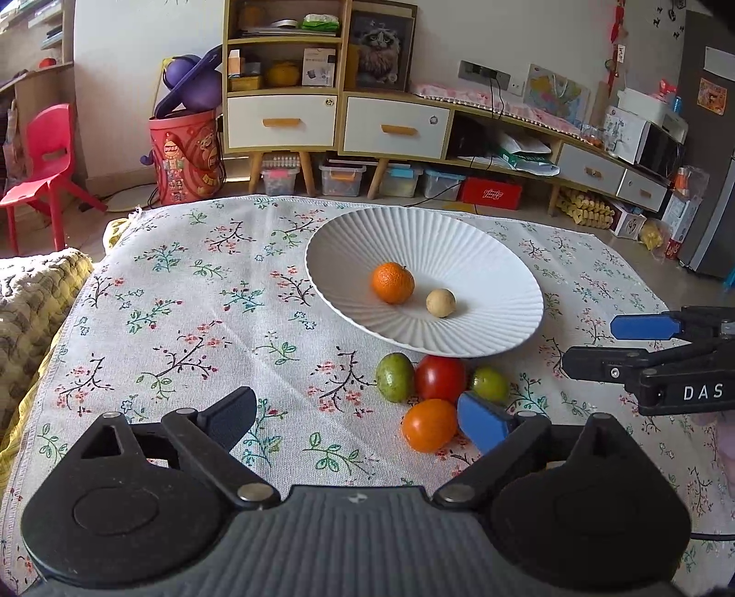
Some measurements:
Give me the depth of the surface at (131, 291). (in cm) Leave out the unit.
26

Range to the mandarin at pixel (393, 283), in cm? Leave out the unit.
27

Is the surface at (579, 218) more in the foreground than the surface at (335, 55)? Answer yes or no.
no

